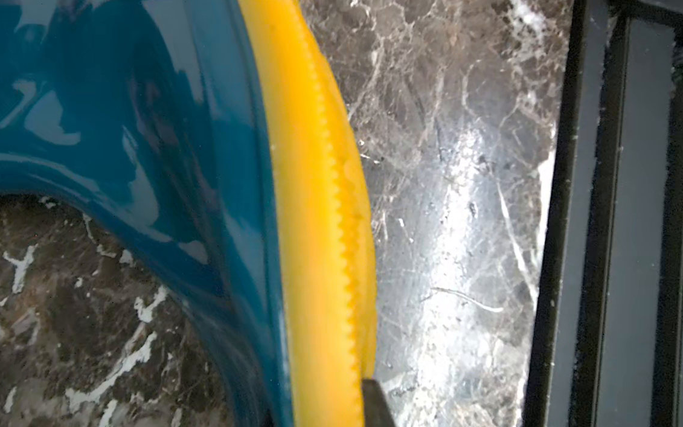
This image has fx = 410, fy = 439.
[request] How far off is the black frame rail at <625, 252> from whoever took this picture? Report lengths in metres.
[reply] The black frame rail at <625, 252> has a depth from the camera of 0.163 metres.
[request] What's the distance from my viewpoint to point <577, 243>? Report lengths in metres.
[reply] The estimated depth of point <577, 243> from the camera is 0.163 metres.
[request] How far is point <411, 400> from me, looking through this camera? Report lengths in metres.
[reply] The camera depth at point <411, 400> is 0.151 metres.
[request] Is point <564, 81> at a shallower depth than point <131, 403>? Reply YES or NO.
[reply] NO
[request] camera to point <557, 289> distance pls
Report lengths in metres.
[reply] Along the camera's viewing axis, point <557, 289> is 0.160 metres out.
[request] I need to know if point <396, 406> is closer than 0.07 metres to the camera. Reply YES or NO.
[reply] NO
